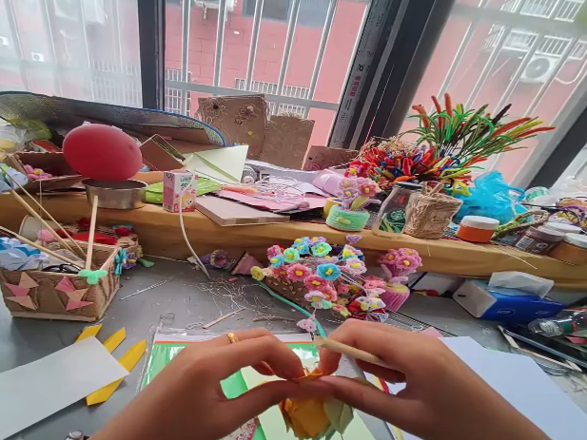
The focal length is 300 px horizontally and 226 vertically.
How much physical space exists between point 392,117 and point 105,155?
0.90 metres

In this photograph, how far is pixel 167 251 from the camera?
57.2cm

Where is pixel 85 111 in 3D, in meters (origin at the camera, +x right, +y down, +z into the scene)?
(-0.529, -0.361, 0.795)

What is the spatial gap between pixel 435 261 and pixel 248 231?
37.8 centimetres

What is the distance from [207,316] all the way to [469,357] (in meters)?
0.39

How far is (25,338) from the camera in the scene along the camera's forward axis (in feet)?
0.97

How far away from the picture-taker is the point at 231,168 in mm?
855

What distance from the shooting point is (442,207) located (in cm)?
57.2

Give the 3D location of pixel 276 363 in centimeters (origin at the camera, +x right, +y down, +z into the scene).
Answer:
(-1.0, 10.7, 15.4)

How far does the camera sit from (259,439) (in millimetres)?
226

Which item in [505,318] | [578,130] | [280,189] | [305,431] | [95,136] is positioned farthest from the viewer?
[578,130]

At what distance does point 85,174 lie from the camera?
0.49 m

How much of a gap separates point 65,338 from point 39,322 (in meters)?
0.05

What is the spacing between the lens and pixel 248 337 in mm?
165

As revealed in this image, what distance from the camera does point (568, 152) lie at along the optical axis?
1168mm

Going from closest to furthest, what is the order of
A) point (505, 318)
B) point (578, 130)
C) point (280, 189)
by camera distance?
1. point (505, 318)
2. point (280, 189)
3. point (578, 130)

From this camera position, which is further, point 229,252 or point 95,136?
point 229,252

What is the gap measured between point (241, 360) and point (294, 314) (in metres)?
0.33

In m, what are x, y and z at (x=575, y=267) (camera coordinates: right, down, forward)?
(0.516, 0.121, 0.590)

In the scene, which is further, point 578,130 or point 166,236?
point 578,130

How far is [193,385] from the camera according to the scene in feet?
0.43

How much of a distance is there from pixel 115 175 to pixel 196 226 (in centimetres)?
17.2

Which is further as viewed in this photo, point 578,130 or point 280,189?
point 578,130
